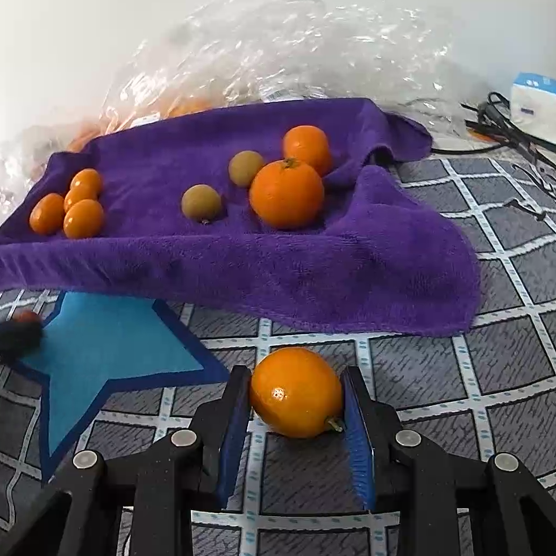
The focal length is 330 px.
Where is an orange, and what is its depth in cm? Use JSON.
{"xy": [296, 392], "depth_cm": 10.1}
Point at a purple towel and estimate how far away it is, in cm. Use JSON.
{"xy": [383, 261], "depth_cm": 12.6}
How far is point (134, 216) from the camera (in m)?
0.232
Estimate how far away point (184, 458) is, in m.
0.070
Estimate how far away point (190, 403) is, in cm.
13.1
